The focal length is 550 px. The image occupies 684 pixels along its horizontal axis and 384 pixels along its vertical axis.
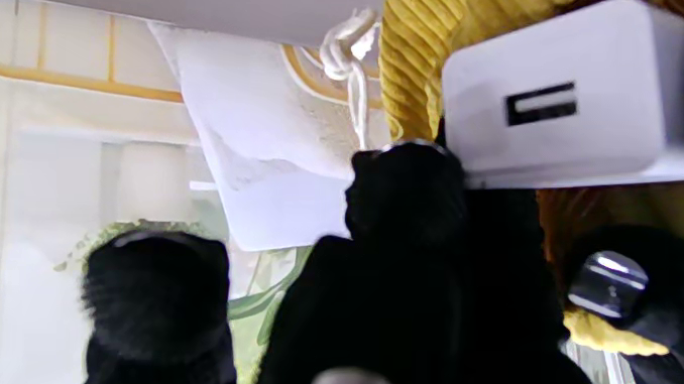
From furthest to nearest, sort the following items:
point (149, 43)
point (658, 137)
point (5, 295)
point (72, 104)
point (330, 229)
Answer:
point (330, 229)
point (149, 43)
point (72, 104)
point (5, 295)
point (658, 137)

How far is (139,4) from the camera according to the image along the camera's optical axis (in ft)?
1.476

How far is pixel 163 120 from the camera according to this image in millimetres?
506

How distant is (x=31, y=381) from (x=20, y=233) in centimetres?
10.8

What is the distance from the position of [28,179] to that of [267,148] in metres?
0.215

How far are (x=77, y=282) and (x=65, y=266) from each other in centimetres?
1.6

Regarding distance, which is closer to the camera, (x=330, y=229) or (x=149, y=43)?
(x=149, y=43)

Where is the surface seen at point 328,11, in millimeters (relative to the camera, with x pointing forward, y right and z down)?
(481, -11, -161)

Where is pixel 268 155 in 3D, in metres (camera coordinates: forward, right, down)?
(0.562, -0.073, -0.038)

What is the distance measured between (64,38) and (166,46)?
89mm

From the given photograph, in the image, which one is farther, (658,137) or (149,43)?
(149,43)

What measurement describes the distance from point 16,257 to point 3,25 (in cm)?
18.6

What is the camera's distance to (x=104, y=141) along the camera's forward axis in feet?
1.543

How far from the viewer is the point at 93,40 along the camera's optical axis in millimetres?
482

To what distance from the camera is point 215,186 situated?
0.526 meters

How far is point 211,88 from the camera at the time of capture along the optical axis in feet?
1.767

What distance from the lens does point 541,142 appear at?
3.35 inches

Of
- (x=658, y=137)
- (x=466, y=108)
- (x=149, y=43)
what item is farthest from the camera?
(x=149, y=43)

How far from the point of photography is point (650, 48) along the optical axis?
7.1 centimetres

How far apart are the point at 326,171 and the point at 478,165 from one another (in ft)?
1.664

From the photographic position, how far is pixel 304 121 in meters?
0.596

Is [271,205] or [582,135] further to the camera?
[271,205]

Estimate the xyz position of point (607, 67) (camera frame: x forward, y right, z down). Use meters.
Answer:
(0.076, 0.038, -0.018)
